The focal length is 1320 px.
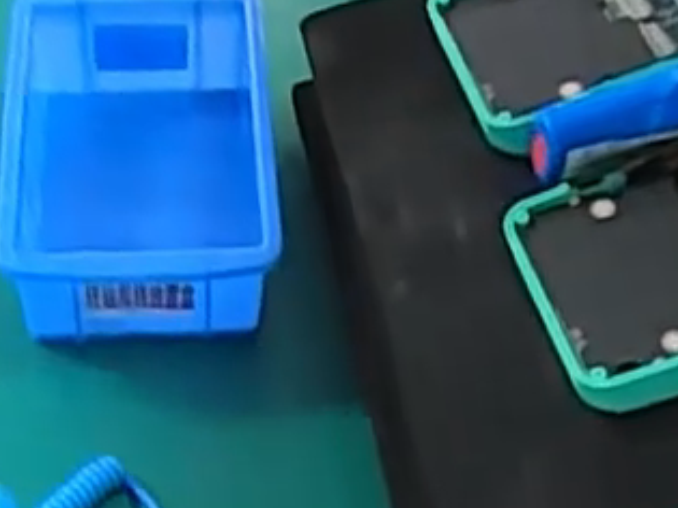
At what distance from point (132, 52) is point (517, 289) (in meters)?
0.207

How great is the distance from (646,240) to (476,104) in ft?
0.234

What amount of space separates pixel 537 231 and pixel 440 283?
0.034m

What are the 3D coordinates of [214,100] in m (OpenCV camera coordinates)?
(-0.052, -0.064, 0.552)

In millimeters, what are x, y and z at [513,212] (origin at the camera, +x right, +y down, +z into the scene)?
(53, -13, 410)

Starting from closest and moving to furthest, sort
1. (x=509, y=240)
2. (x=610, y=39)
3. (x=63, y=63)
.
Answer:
(x=509, y=240)
(x=610, y=39)
(x=63, y=63)

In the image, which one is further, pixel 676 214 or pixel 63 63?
pixel 63 63

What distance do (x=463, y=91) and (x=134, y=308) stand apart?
134mm

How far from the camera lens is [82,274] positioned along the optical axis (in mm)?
428

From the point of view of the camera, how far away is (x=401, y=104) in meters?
0.477

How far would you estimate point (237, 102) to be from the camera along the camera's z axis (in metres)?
0.552

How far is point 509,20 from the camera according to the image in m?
0.472

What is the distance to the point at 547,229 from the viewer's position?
1.366 feet

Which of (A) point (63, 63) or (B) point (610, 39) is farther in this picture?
(A) point (63, 63)

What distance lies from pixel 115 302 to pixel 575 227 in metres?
0.156

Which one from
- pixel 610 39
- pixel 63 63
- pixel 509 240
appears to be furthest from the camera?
pixel 63 63

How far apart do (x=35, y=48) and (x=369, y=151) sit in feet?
0.494

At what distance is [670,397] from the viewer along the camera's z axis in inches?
15.03

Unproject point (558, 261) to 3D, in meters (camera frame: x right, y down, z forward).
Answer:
(0.068, 0.003, 0.420)

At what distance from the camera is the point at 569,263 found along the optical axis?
420 mm

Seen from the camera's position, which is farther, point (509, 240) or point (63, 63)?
point (63, 63)

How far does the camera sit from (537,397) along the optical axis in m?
0.392

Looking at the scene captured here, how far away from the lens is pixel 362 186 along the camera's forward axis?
1.518 ft
